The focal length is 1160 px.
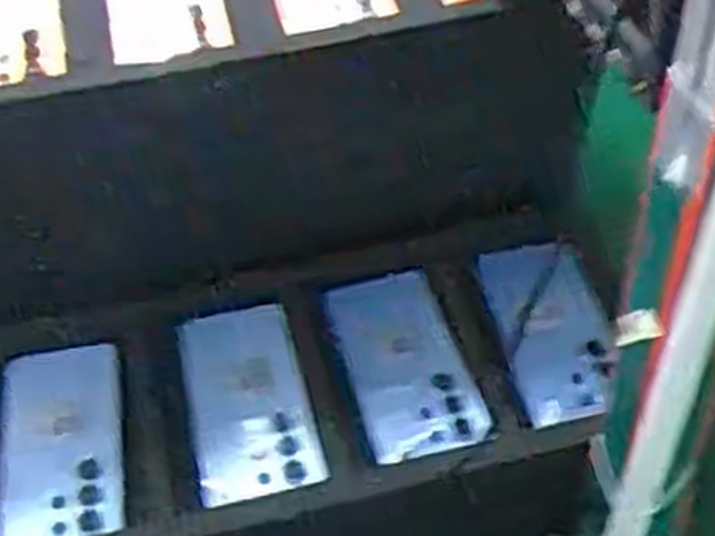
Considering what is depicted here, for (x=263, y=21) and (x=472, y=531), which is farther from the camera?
(x=263, y=21)

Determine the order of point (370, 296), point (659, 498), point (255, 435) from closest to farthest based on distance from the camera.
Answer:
point (659, 498)
point (255, 435)
point (370, 296)

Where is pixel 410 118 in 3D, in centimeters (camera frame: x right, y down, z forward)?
(3.9, -10.8, 84.2)

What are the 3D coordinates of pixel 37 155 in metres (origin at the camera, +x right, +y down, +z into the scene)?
(-0.213, -0.075, 0.787)

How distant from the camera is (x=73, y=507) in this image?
757mm

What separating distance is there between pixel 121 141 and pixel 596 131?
1.102 ft

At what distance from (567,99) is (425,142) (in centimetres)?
10.8

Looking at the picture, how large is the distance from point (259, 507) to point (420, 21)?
0.35 meters

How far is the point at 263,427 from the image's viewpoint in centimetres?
80.2

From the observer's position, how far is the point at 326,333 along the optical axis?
0.85m

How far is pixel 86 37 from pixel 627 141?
436mm

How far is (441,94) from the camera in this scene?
2.739 feet

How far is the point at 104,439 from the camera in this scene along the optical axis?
80.9 cm

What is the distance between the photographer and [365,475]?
774 millimetres

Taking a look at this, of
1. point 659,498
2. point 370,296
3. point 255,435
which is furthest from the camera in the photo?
point 370,296

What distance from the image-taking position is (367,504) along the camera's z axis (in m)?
0.76

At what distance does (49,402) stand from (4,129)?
0.20 metres

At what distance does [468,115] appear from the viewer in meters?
0.84

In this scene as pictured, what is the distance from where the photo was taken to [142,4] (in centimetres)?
92.1

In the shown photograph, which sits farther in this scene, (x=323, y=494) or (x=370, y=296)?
(x=370, y=296)

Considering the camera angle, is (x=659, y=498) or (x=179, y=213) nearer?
(x=659, y=498)

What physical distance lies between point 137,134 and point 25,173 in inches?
3.28

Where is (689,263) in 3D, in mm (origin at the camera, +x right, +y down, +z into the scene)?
(166, -2, 576)
